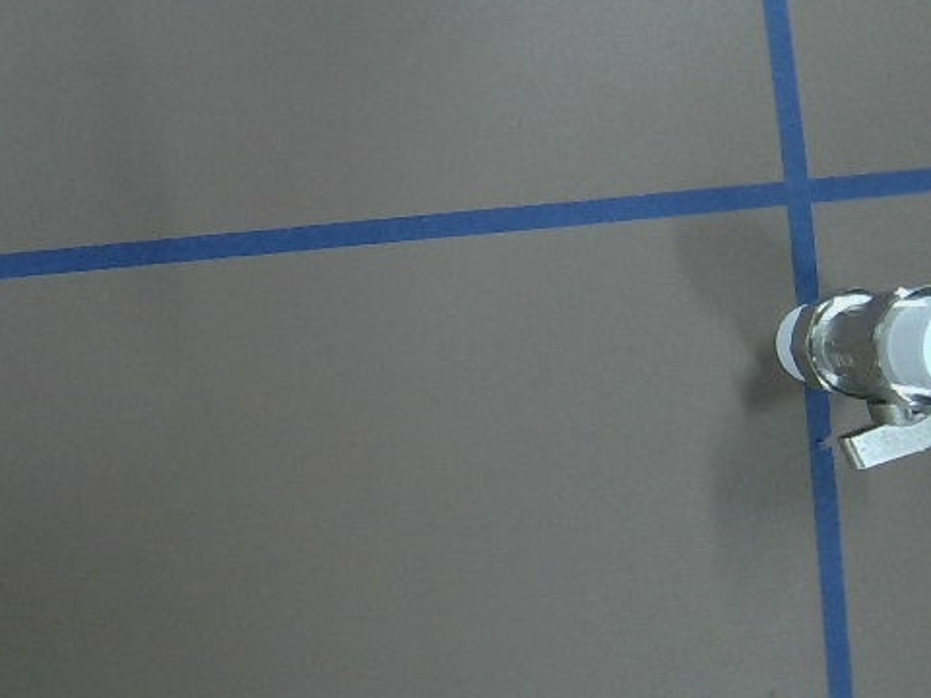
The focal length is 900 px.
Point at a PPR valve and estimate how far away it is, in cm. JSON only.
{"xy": [904, 351], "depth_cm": 32.0}
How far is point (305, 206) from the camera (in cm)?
36.9
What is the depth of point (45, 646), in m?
0.37
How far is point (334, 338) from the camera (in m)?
0.37
